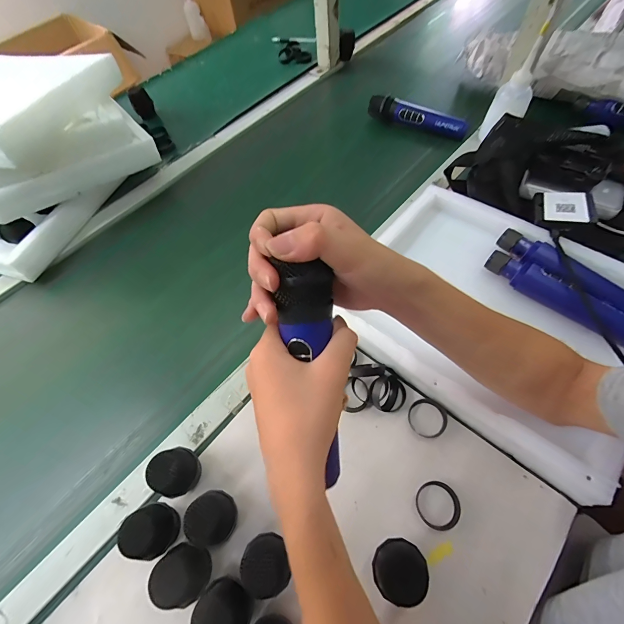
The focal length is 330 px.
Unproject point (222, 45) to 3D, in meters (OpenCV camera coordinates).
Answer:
(-0.267, -0.792, 0.972)

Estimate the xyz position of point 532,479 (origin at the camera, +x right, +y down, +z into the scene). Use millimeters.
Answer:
(237, 180, 350)

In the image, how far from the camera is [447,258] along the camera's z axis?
1.634 ft

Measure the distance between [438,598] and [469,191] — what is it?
1.801 ft

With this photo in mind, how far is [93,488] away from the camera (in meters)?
0.392

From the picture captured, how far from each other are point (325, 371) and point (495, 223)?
1.321ft

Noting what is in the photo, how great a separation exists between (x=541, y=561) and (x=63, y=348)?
2.268 ft

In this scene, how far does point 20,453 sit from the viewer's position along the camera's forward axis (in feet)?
1.423

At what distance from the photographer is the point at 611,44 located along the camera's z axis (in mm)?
594

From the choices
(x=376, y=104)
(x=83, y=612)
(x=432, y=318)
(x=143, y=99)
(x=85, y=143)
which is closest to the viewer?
(x=432, y=318)

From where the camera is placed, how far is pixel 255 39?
97.0 cm

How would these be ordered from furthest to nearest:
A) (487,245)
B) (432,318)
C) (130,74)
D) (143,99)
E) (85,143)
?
1. (130,74)
2. (143,99)
3. (85,143)
4. (487,245)
5. (432,318)

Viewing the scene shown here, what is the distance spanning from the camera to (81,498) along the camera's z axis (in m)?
0.391

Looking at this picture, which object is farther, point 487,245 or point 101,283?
point 101,283

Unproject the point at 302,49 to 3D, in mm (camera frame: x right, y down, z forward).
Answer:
(-26, -715, 889)

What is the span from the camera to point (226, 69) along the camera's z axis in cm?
88.3

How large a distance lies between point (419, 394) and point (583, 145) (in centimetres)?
47.9

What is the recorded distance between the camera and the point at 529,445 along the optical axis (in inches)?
13.04

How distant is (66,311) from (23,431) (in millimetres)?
201

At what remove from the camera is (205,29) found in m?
2.173

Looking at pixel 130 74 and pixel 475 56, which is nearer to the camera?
pixel 475 56

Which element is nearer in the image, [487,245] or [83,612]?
[83,612]

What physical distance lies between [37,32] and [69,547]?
102.05 inches
